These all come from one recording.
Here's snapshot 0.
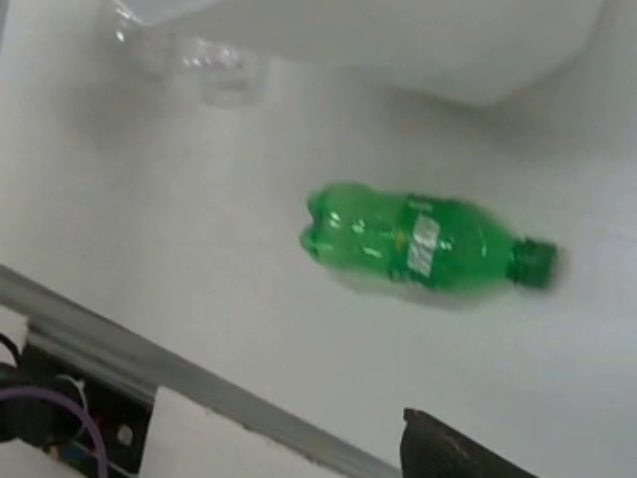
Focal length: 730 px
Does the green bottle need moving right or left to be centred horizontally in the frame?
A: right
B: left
B
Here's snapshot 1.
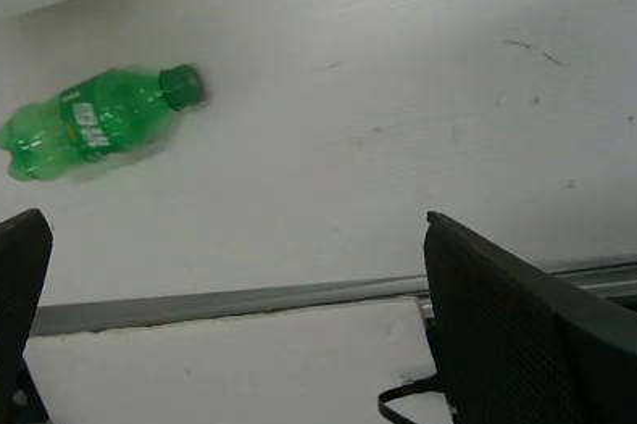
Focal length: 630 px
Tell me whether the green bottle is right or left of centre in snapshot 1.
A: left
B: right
A
